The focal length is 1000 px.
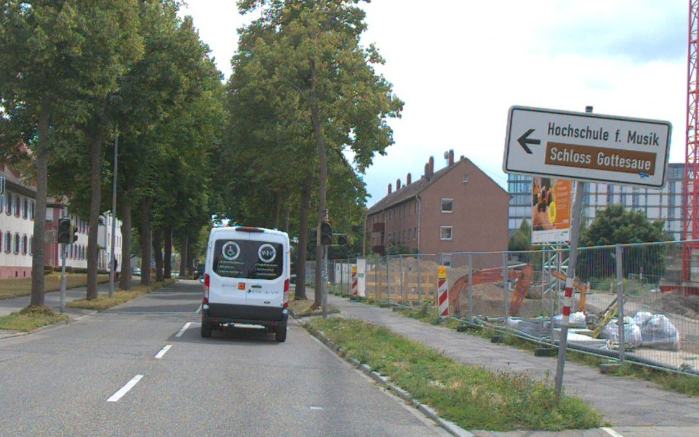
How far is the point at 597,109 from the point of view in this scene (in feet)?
37.9

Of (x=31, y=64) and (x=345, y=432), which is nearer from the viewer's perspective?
(x=345, y=432)

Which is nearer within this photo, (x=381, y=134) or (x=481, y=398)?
(x=481, y=398)

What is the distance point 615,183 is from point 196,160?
53491mm

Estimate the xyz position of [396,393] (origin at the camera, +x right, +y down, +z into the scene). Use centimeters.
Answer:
(66, 232, 1396)

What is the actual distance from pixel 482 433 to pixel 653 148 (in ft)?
11.6

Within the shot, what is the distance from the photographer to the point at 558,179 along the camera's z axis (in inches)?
445

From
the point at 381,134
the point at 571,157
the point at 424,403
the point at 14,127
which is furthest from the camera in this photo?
the point at 381,134

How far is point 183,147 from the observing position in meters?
63.7

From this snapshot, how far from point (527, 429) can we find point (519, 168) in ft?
8.76

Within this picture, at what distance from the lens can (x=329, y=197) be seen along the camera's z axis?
44688 mm

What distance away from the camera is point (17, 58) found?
25.9 meters

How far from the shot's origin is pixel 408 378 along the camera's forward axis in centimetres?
1450

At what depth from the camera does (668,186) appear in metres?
11.1

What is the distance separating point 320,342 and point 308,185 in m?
20.5

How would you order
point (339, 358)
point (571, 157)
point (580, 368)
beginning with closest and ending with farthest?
1. point (571, 157)
2. point (580, 368)
3. point (339, 358)

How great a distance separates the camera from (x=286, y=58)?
35343 mm

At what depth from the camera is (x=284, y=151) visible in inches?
1435

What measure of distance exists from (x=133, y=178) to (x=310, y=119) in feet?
56.3

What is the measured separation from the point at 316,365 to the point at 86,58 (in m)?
11.8

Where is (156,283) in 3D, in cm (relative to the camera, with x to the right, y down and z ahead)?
(-1334, 426, 6858)

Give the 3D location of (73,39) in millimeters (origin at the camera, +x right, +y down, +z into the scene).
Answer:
(-7047, -4355, 25398)

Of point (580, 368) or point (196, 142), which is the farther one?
point (196, 142)
